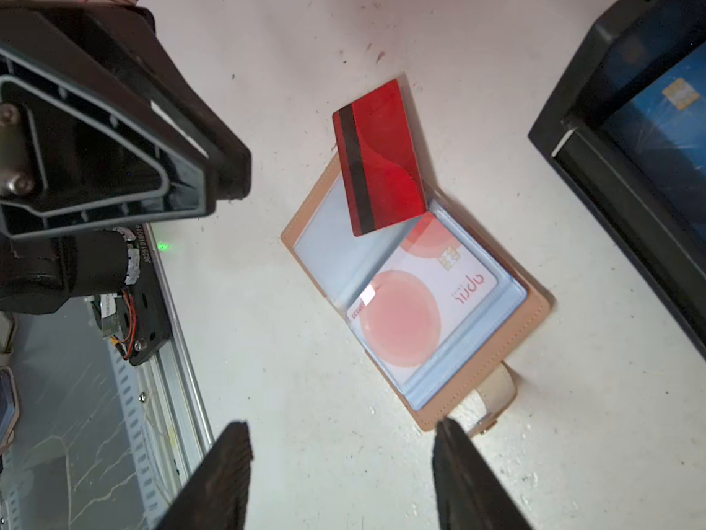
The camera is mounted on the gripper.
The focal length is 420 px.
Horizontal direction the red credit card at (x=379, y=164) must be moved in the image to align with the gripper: left.
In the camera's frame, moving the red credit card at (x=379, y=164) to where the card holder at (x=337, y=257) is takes 2.7cm to the left, 5.8cm down and 1.3cm forward.
